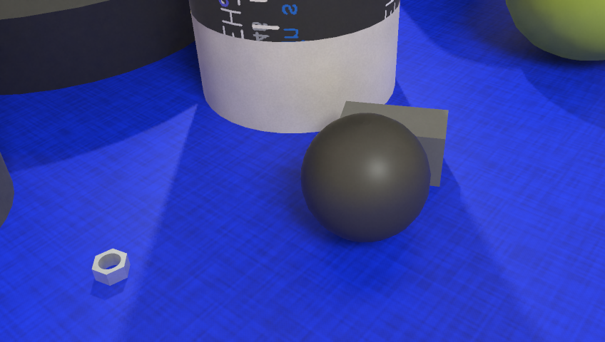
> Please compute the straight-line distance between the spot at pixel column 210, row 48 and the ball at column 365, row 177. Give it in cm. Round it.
approx. 10 centimetres
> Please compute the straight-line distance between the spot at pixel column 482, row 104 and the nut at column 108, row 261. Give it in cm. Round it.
approx. 16 centimetres
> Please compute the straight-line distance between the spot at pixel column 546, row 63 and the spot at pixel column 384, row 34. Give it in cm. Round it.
approx. 9 centimetres
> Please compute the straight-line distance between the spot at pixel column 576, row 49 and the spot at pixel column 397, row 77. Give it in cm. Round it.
approx. 8 centimetres
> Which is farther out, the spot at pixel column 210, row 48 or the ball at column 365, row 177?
the spot at pixel column 210, row 48
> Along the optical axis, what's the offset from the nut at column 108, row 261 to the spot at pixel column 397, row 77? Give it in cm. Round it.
approx. 9 centimetres
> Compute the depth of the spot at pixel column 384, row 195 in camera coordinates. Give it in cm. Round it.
approx. 17 centimetres
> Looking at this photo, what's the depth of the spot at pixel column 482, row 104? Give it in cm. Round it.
approx. 26 centimetres
